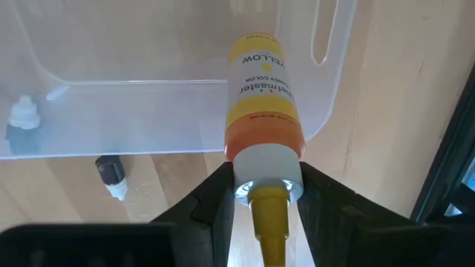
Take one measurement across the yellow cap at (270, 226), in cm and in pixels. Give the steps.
Real size ≈ 1.1 cm
Edges: (254, 226), (287, 226)
Size in the image = 287 - 254 = 33 px
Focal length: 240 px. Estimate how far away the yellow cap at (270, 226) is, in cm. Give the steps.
Depth = focal length * real size / size in the image = 240 * 1.1 / 33 = 8.0 cm
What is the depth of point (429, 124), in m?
0.23
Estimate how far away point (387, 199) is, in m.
0.28
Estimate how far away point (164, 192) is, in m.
0.24
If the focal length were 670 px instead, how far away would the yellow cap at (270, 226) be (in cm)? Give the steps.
Depth = focal length * real size / size in the image = 670 * 1.1 / 33 = 22.3 cm
